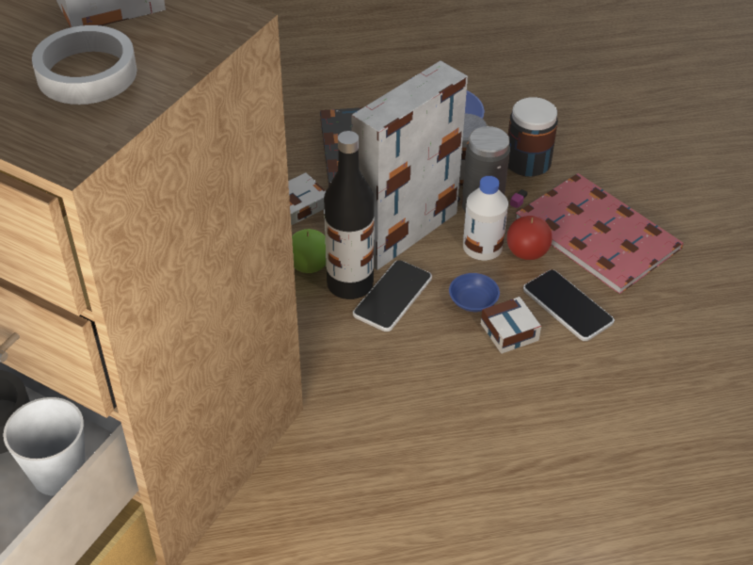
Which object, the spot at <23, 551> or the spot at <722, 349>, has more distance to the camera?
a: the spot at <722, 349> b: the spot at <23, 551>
a
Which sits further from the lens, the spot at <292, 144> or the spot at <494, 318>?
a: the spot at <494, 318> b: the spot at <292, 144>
b
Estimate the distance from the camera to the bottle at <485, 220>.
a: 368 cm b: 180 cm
b
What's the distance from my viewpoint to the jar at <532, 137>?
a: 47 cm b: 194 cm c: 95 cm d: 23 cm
b
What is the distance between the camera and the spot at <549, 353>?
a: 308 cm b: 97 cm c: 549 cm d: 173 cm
d
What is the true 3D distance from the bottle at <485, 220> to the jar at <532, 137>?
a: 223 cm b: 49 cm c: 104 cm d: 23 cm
d
